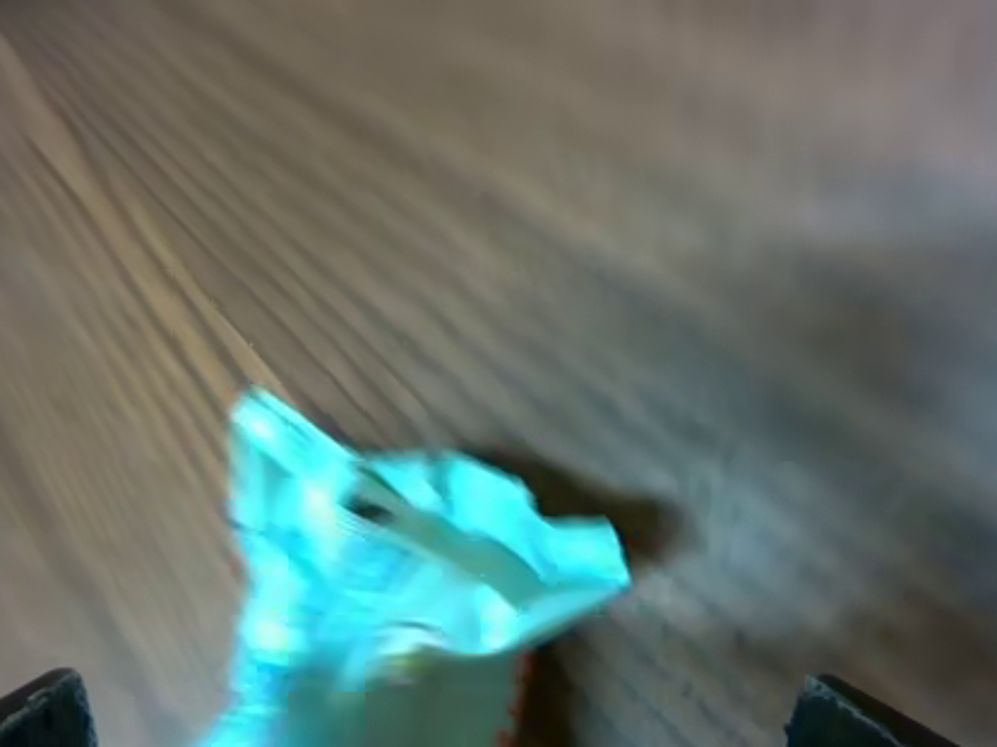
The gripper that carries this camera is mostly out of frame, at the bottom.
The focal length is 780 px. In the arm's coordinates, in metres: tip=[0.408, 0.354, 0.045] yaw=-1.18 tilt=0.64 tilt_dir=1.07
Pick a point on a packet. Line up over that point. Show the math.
Packet: at (371, 637)
Going straight down, the gripper lands at: (530, 651)
Gap right in the picture ≈ -0.020 m
Gap up in the picture ≈ 0.004 m
Picture right, in the arm's axes = (cos(yaw), sin(yaw)) = (cos(-1.18), sin(-1.18)) = (0.381, -0.925)
Picture up, in the arm's axes = (-sin(yaw), cos(yaw)) = (0.925, 0.381)
Move = gap right · picture right + gap up · picture up = -0.020 · (0.381, -0.925) + 0.004 · (0.925, 0.381) = (-0.004, 0.020) m
Target = tip + move = (0.408, 0.354) + (-0.004, 0.020) = (0.404, 0.374) m
Length of the move = √((-0.004)² + 0.020²) = 0.02040 m
Already lined up (within 0.02 m)? 0.02040 ≥ 0.02, so no
